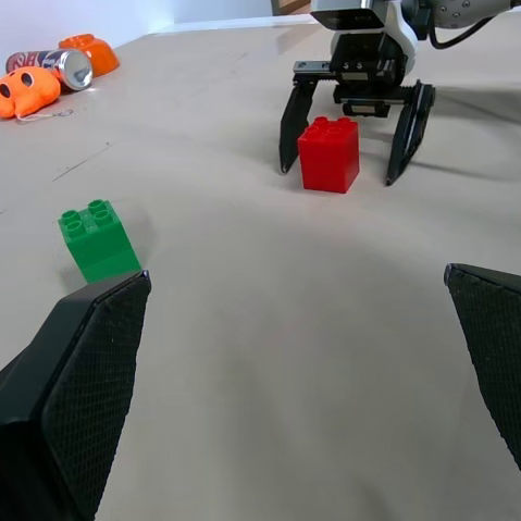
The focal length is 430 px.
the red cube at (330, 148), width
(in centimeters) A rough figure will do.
~4 centimeters
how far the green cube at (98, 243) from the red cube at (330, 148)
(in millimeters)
~147 millimeters
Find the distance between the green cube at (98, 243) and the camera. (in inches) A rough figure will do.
~9 inches
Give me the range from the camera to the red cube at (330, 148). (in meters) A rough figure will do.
~0.26 meters
